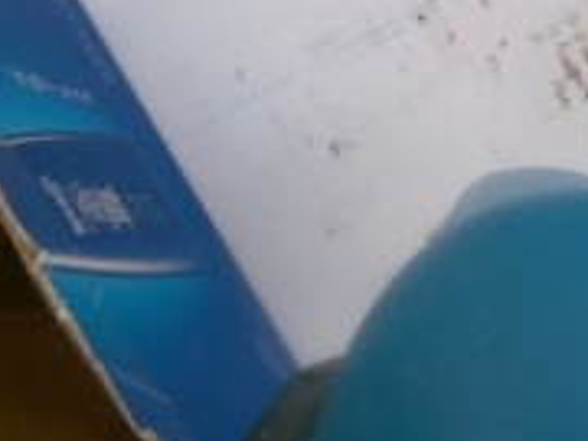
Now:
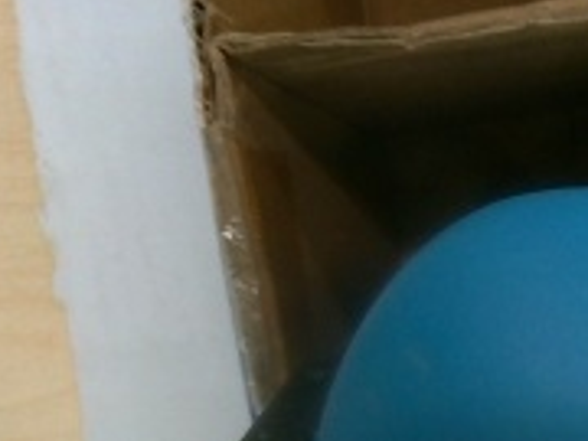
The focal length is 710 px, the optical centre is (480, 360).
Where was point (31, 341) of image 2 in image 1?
out of view
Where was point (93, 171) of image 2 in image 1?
out of view
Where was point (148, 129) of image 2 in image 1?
out of view
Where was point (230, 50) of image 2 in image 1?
out of view
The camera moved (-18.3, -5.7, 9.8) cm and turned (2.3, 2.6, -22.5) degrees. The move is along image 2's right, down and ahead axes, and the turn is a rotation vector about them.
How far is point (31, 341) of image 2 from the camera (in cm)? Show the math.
Match in image 1: out of view, so can't triangulate
Depth ≈ 30.0 cm
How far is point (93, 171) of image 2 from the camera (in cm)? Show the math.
Match in image 1: out of view, so can't triangulate
Depth ≈ 27.5 cm
